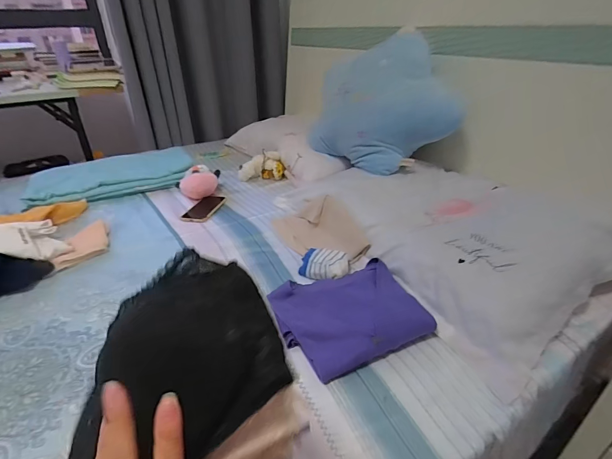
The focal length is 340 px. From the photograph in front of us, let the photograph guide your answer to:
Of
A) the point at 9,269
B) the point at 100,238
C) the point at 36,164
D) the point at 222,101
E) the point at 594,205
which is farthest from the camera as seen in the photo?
the point at 36,164

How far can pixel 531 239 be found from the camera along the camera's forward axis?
763mm

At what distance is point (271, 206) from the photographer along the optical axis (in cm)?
102.2

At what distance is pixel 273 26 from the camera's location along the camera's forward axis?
1535 millimetres

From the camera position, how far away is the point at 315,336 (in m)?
0.568

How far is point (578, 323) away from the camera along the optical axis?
0.618 meters

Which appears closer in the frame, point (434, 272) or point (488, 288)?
point (488, 288)

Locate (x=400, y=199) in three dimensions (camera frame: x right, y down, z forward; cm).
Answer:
(22.5, -7.2, 82.4)

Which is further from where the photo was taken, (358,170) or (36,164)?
(36,164)

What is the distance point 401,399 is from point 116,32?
5.008ft

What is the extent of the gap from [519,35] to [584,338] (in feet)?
2.469

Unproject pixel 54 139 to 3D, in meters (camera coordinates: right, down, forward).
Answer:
(-1.549, -0.556, 2.123)

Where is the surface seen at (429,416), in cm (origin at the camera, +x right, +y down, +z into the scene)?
(17.2, 26.1, 48.0)

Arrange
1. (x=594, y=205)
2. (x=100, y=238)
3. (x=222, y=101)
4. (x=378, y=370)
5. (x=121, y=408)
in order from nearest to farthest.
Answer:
(x=121, y=408) < (x=378, y=370) < (x=594, y=205) < (x=100, y=238) < (x=222, y=101)

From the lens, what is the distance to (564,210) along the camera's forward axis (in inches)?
28.87

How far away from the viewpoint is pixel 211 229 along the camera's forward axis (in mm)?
904

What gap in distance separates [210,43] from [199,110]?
0.282 metres

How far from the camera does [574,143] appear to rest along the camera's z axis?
2.312 ft

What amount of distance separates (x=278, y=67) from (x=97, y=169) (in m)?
0.937

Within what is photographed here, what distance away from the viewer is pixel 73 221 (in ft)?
3.139

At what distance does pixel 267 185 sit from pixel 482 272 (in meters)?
0.746

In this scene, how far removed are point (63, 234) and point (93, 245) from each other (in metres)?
0.151

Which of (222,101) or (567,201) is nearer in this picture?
(567,201)
